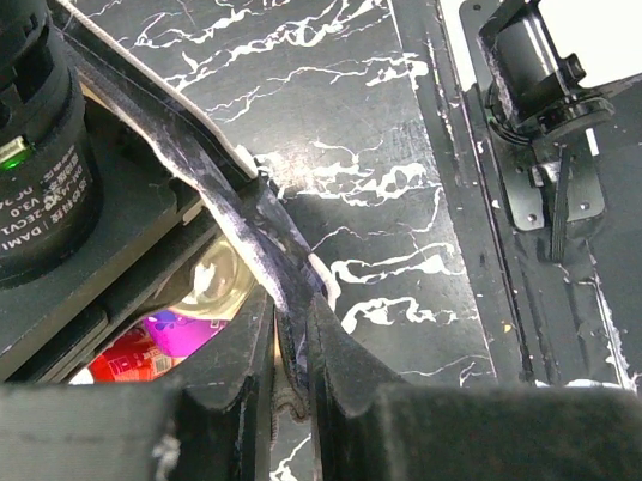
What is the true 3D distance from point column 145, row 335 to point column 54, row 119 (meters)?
Around 0.263m, point to point.

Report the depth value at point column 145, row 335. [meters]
Estimated at 0.330m.

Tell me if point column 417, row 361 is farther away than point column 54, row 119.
Yes.

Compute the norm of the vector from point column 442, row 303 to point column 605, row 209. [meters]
roughly 0.146m

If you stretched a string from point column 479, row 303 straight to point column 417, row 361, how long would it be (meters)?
Straight line: 0.071m.

